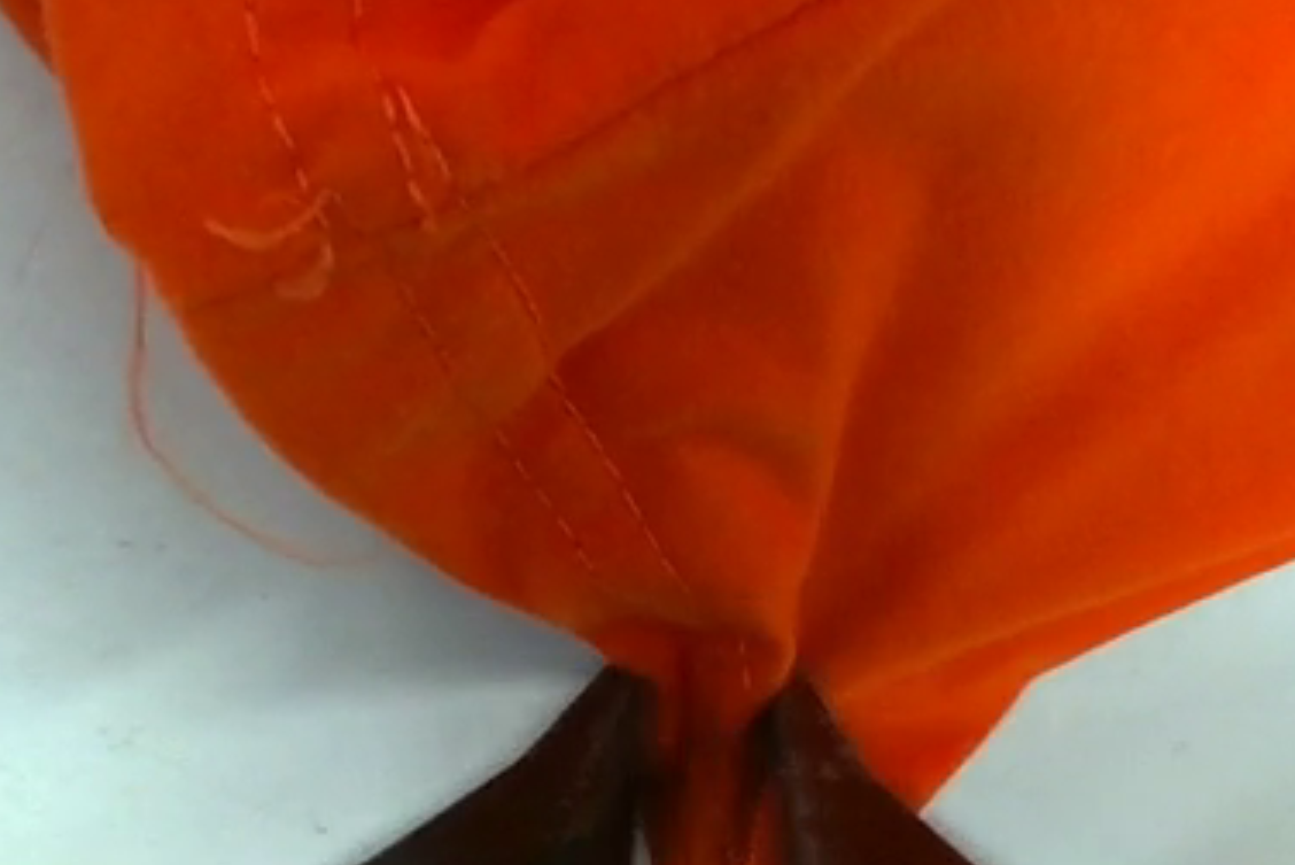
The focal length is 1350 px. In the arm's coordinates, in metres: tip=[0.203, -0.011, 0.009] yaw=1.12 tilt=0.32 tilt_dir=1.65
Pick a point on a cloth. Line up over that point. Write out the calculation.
Cloth: pixel (873, 191)
Going straight down, the gripper lands at: (709, 686)
Gap right in the image: about 0.015 m
Gap up in the image: about 0.059 m
Image right, in the arm's axes = (cos(yaw), sin(yaw)) = (cos(1.12), sin(1.12)) = (0.436, 0.900)
Image up, in the arm's axes = (-sin(yaw), cos(yaw)) = (-0.900, 0.436)
Move = gap right * image right + gap up * image up = 0.015 * (0.436, 0.900) + 0.059 * (-0.900, 0.436) = (-0.047, 0.039) m
Goal = tip + move = (0.203, -0.011) + (-0.047, 0.039) = (0.156, 0.028) m
Distance to move = sqrt((-0.047)^2 + 0.039^2) = 0.061 m
Lined up already (within 0.02 m)? 0.061 >= 0.02, so no
